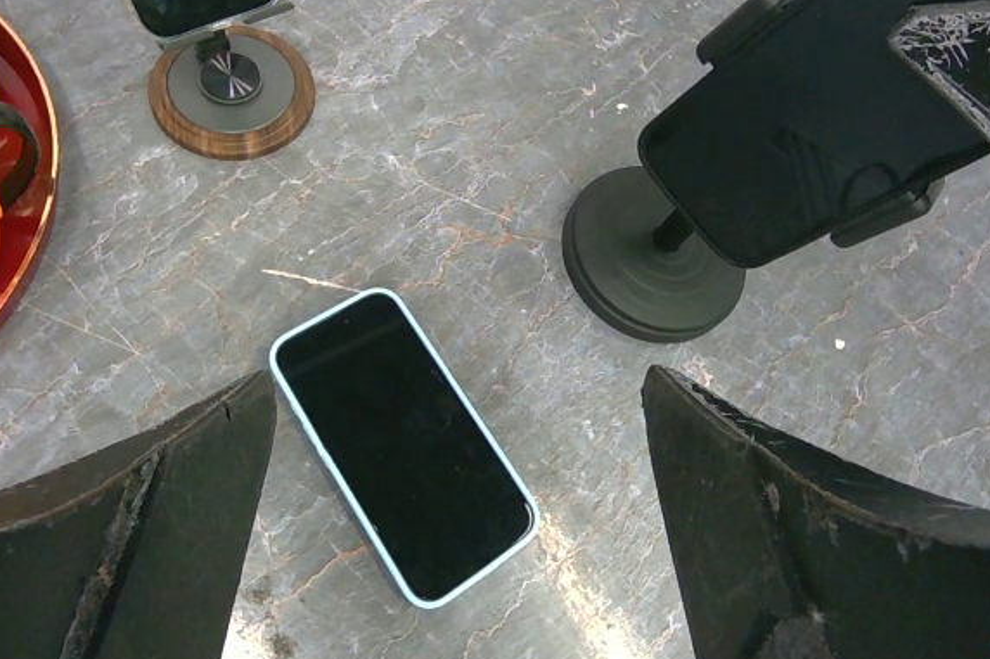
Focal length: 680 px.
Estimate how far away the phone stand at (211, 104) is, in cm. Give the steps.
Actual span ~ 9.1 cm
Edges: (160, 125), (306, 67)
Span in pixels = sqrt((306 - 160)**2 + (125 - 67)**2) = 157 px
Depth = focal length * actual span / span in pixels = 680 * 9.1 / 157 = 39.4 cm
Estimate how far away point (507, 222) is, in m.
0.40
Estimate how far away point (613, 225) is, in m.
0.39
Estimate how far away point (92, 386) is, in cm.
32.7
